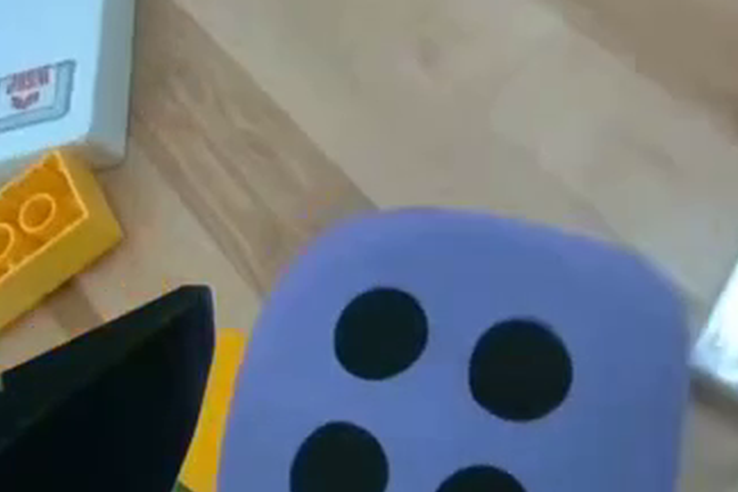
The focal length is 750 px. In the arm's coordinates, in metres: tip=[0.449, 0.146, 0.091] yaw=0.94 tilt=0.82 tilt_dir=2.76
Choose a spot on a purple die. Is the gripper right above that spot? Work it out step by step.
Purple die: at (449, 463)
Where the gripper would land: (512, 351)
Gap right in the picture ~ -0.011 m
Gap up in the picture ~ -0.018 m
Picture right, in the arm's axes = (cos(yaw), sin(yaw)) = (cos(0.94), sin(0.94)) = (0.590, 0.808)
Picture up, in the arm's axes = (-sin(yaw), cos(yaw)) = (-0.808, 0.590)
Move = gap right * picture right + gap up * picture up = -0.011 * (0.590, 0.808) + (-0.018) * (-0.808, 0.590) = (0.008, -0.020) m
Goal = tip + move = (0.449, 0.146) + (0.008, -0.020) = (0.457, 0.126) m
Distance to move = sqrt(0.008**2 + (-0.020)**2) = 0.022 m
Lined up (within 0.02 m)? 0.022 >= 0.02, so no
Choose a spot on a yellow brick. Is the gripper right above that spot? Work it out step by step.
Yellow brick: at (39, 228)
Where the gripper would land: (512, 351)
Gap right in the picture ~ -0.156 m
Gap up in the picture ~ 0.059 m
Picture right, in the arm's axes = (cos(yaw), sin(yaw)) = (cos(0.94), sin(0.94)) = (0.590, 0.808)
Picture up, in the arm's axes = (-sin(yaw), cos(yaw)) = (-0.808, 0.590)
Move = gap right * picture right + gap up * picture up = -0.156 * (0.590, 0.808) + 0.059 * (-0.808, 0.590) = (-0.140, -0.091) m
Goal = tip + move = (0.449, 0.146) + (-0.140, -0.091) = (0.309, 0.055) m
Distance to move = sqrt((-0.140)**2 + (-0.091)**2) = 0.167 m
Lined up (within 0.02 m)? 0.167 >= 0.02, so no
